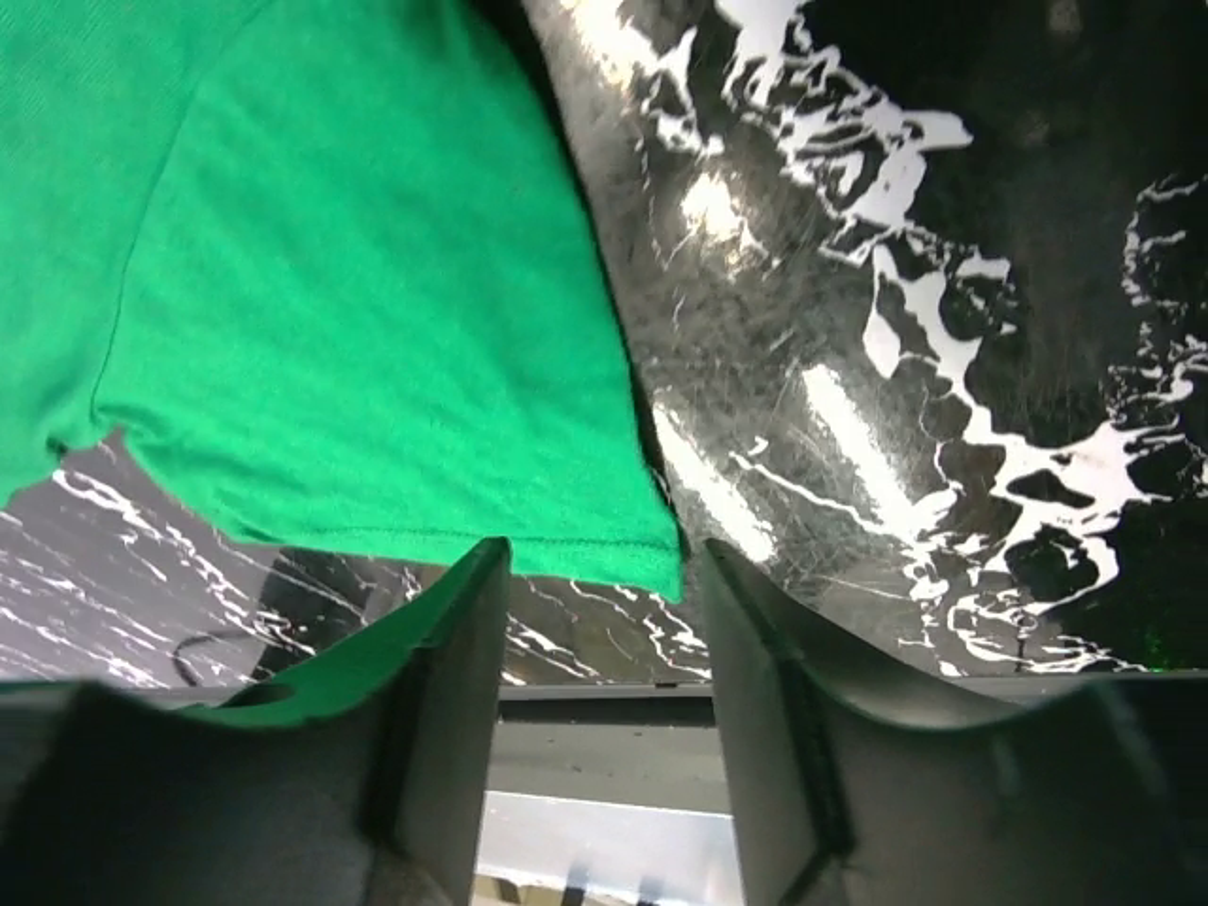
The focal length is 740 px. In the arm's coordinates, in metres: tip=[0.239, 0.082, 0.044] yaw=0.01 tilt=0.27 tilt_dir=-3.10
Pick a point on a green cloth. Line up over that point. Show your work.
Green cloth: at (299, 263)
Going straight down, the gripper lands at: (648, 419)
Gap right in the image ~ -0.077 m
Gap up in the image ~ 0.034 m
Image right, in the arm's axes = (cos(yaw), sin(yaw)) = (cos(0.01), sin(0.01)) = (1.000, 0.010)
Image up, in the arm's axes = (-sin(yaw), cos(yaw)) = (-0.010, 1.000)
Move = gap right * image right + gap up * image up = -0.077 * (1.000, 0.010) + 0.034 * (-0.010, 1.000) = (-0.077, 0.033) m
New position = tip + move = (0.239, 0.082) + (-0.077, 0.033) = (0.162, 0.115) m
Distance to move = sqrt((-0.077)**2 + 0.033**2) = 0.084 m
Already lined up (within 0.02 m)? 0.084 >= 0.02, so no
